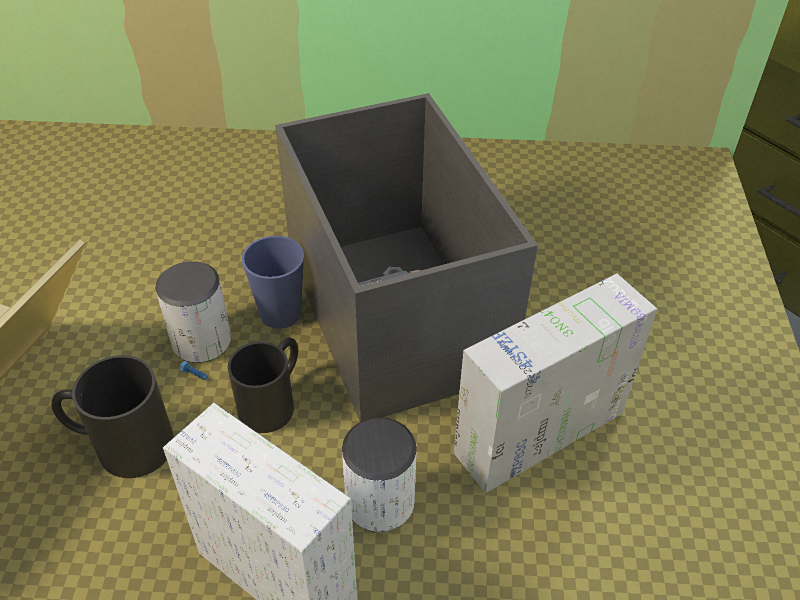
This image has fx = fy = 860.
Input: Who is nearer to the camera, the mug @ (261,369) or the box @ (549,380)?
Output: The box
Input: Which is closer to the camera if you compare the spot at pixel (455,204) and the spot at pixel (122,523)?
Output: The spot at pixel (122,523)
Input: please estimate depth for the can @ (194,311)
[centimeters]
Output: 99.1 centimeters
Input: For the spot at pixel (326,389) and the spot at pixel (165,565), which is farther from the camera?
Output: The spot at pixel (326,389)
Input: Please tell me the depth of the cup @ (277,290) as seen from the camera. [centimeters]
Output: 103.8 centimeters
